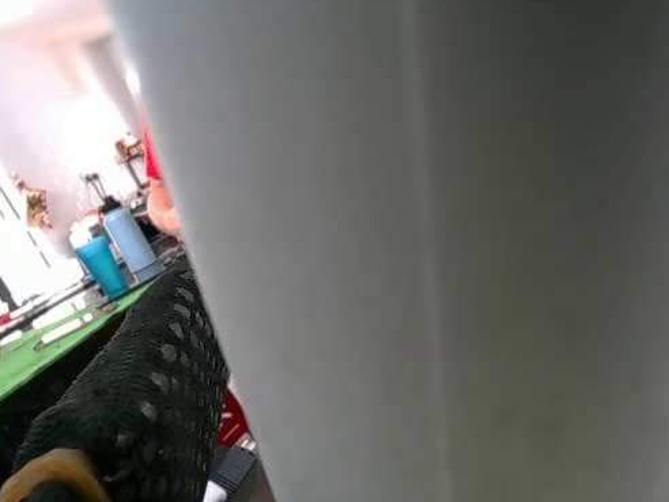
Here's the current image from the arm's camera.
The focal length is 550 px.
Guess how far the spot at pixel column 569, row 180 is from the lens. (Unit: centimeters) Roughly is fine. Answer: The distance between the lens and the spot at pixel column 569, row 180 is 4 cm.
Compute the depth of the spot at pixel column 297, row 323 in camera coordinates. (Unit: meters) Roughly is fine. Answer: The range from the camera to the spot at pixel column 297, row 323 is 0.05 m.
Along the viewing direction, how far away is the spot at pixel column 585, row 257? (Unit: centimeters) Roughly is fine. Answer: Measured from the camera, the spot at pixel column 585, row 257 is 4 cm away.
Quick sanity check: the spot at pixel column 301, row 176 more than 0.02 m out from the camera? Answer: Yes.
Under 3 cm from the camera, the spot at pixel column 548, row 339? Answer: No.
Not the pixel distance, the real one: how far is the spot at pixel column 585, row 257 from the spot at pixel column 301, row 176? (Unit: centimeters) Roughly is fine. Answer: The actual distance between the spot at pixel column 585, row 257 and the spot at pixel column 301, row 176 is close to 2 cm.
